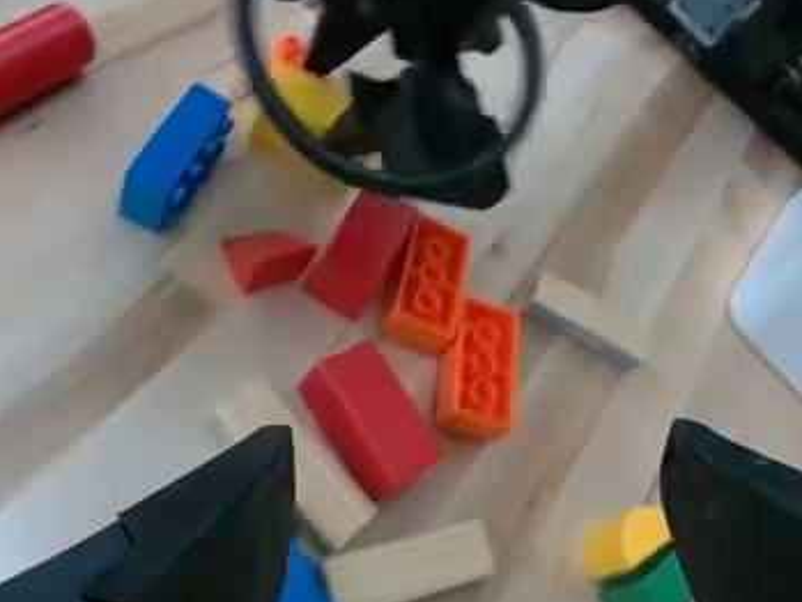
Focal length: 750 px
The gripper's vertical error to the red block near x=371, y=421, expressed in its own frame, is 8.3 cm down.
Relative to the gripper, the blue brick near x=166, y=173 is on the left.
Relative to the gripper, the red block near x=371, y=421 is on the left.
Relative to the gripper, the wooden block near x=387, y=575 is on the left.
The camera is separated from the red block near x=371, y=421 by 30.7 cm.
